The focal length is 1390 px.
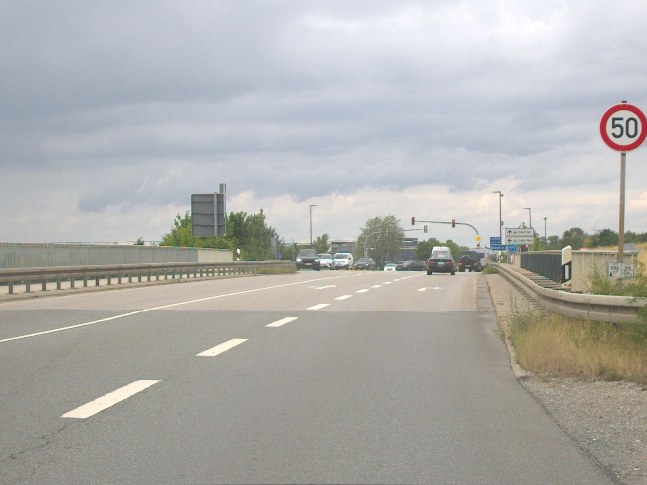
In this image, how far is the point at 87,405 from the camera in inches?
470

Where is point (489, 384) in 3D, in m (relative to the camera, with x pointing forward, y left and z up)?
(14.04, -1.68, -1.43)

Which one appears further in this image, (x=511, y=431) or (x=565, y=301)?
(x=565, y=301)

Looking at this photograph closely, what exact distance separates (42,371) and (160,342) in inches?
166

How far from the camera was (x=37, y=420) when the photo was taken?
36.9 feet

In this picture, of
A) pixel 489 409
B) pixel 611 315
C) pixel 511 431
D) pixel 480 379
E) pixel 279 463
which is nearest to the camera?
pixel 279 463

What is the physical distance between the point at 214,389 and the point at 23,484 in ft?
17.1

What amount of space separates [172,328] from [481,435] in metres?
12.1

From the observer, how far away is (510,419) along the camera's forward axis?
11458mm

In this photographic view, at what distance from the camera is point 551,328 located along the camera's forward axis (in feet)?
53.5

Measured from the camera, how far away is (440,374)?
15.0m

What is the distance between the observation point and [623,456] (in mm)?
9895

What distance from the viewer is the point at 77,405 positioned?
1196 centimetres

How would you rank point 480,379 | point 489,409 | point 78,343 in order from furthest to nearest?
point 78,343
point 480,379
point 489,409

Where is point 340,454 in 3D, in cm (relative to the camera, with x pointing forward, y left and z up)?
(938, -11, -142)

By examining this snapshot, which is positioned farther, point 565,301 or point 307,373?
point 565,301

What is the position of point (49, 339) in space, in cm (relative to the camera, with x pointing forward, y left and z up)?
(1947, 387, -136)

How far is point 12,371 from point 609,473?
791 centimetres

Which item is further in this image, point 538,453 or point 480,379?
point 480,379

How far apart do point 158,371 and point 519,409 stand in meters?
4.67

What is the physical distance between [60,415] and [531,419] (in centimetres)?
386

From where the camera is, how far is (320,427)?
10673mm

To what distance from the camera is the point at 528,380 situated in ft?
47.7
